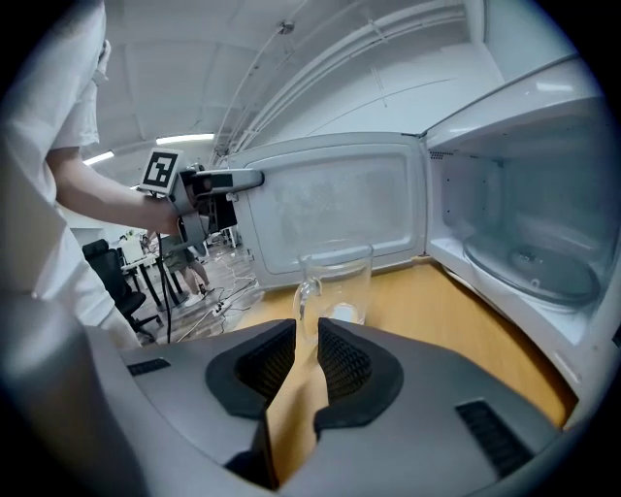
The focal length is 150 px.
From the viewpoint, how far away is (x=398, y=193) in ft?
0.749

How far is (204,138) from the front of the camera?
8.347ft

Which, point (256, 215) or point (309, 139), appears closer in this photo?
point (309, 139)

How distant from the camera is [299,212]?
0.246 meters

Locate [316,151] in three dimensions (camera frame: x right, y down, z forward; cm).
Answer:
(1.5, -14.5, 20.8)

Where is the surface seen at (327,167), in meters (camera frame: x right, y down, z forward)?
(0.033, -0.124, 0.219)

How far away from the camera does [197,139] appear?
246.0cm

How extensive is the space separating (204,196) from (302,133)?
291.2 centimetres

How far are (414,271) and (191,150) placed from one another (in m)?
4.977

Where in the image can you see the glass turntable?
(533, 267)

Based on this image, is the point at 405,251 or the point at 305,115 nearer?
the point at 405,251

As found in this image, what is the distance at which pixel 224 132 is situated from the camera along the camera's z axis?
2.948 meters

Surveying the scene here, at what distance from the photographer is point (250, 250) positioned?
273 millimetres

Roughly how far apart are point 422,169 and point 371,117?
204.8 centimetres

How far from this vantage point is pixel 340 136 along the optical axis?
200mm

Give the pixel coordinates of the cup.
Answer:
[337, 281]

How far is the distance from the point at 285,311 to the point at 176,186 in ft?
0.882

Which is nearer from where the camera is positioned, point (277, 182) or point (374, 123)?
point (277, 182)

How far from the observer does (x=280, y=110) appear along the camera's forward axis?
2.067 m
